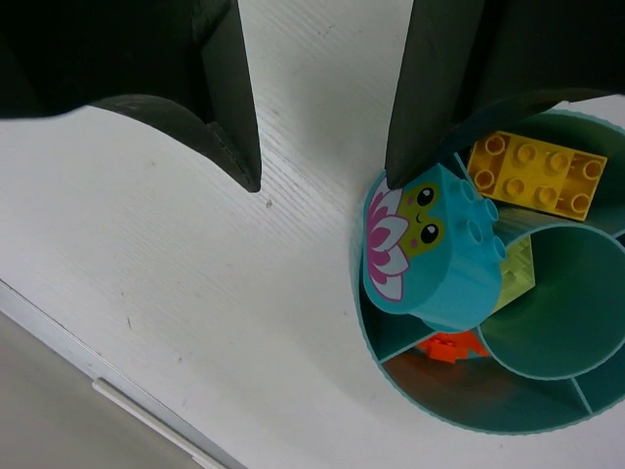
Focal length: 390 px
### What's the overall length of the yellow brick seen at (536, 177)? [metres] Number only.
0.061

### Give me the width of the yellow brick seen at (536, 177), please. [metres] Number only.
0.032

